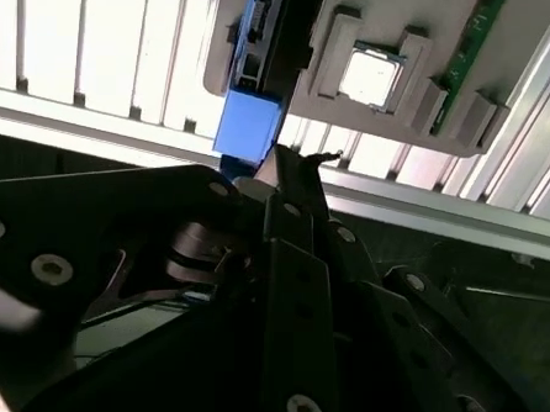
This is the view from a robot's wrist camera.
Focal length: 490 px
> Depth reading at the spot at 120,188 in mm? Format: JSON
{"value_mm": 95}
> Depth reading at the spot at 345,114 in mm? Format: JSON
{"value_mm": 344}
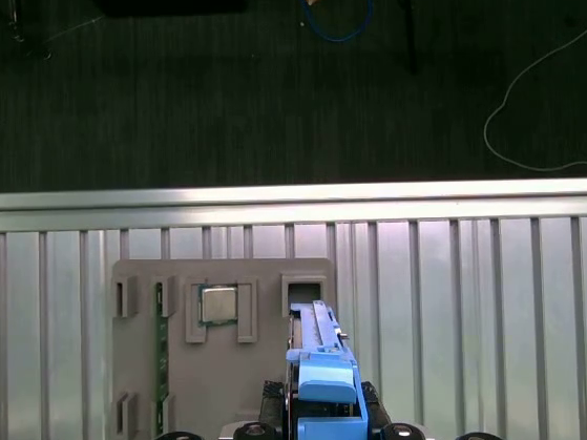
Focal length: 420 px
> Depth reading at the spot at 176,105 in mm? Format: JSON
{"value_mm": 1219}
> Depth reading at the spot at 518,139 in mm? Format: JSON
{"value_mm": 1234}
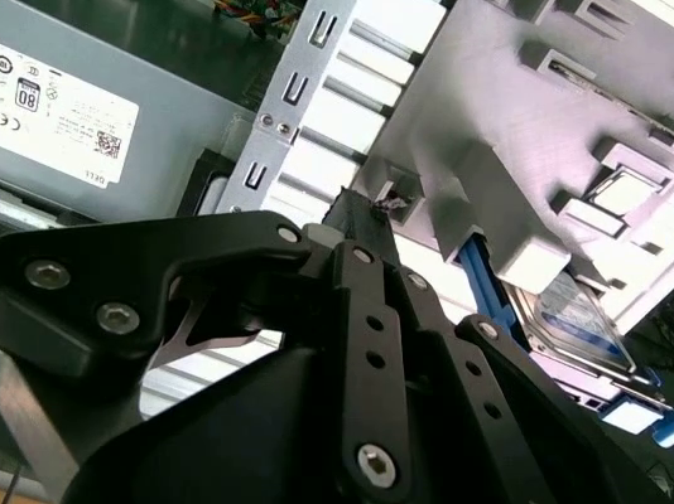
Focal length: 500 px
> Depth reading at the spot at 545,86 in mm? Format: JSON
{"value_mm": 338}
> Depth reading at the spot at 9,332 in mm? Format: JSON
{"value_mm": 68}
